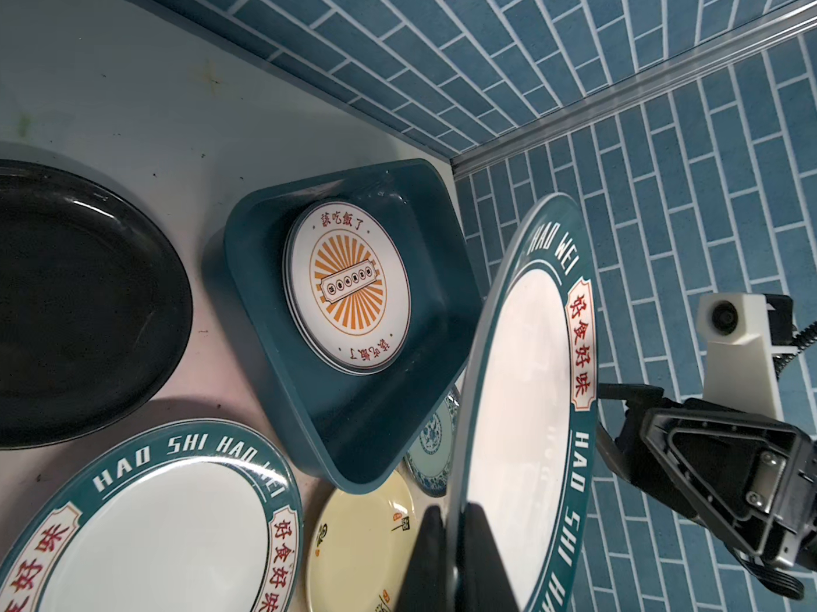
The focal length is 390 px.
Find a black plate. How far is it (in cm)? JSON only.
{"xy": [49, 288], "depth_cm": 22.9}
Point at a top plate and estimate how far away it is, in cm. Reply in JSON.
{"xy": [347, 276], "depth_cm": 42.6}
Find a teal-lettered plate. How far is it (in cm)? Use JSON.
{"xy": [530, 383], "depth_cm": 16.5}
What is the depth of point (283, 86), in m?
0.42
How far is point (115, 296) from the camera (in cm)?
25.4
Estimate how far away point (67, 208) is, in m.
0.24
